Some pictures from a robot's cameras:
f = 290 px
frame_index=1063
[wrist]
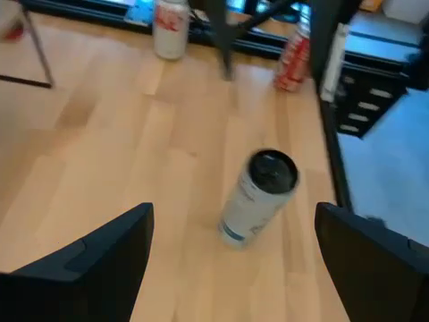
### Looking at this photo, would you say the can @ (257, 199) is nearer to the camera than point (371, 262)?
nope

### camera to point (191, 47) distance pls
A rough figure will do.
640 millimeters

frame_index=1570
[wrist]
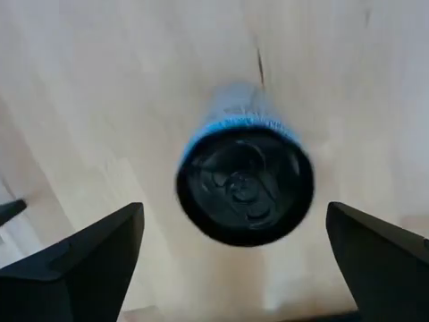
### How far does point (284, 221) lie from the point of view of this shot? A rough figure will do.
113 millimeters

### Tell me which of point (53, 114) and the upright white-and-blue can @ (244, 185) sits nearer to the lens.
the upright white-and-blue can @ (244, 185)

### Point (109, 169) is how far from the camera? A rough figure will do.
279 millimeters

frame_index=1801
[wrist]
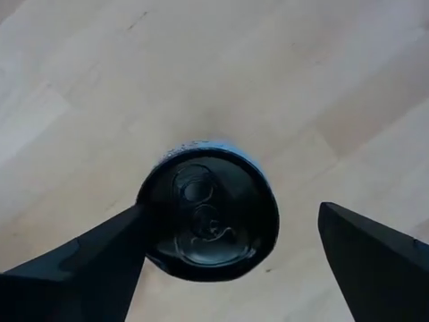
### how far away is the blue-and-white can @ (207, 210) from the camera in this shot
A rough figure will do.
111 millimeters

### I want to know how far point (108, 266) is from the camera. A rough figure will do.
72 millimeters

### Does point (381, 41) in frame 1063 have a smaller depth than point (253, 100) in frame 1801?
nope

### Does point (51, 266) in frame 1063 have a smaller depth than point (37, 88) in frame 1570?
yep

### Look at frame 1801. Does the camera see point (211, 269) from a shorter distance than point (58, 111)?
yep

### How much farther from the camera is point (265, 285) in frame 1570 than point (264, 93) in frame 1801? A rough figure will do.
66 millimeters

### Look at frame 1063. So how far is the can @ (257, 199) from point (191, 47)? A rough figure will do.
465 millimeters

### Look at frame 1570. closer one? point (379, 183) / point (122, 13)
point (122, 13)

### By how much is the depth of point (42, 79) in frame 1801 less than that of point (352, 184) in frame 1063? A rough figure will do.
1304 millimeters

